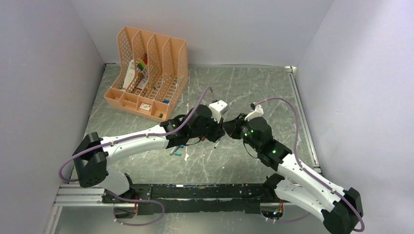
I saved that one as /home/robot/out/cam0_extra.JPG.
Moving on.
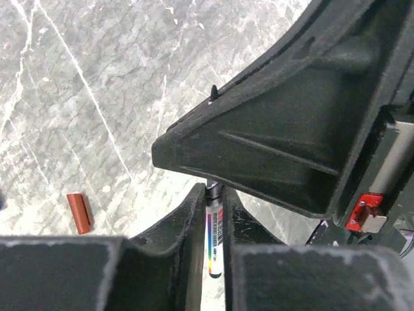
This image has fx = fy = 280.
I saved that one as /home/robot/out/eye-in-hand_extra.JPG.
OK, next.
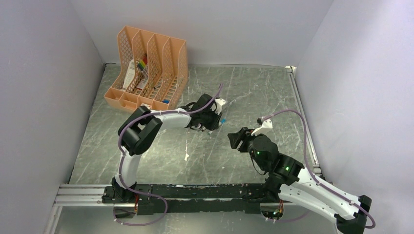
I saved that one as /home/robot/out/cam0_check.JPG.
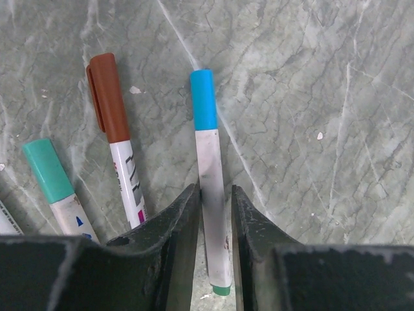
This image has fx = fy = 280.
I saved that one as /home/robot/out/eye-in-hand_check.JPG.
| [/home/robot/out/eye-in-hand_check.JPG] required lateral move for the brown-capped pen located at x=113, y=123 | Left |
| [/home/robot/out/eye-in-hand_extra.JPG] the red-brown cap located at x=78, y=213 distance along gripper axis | 48 mm |
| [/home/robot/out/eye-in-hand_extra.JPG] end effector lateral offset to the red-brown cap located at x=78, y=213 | 141 mm to the left |
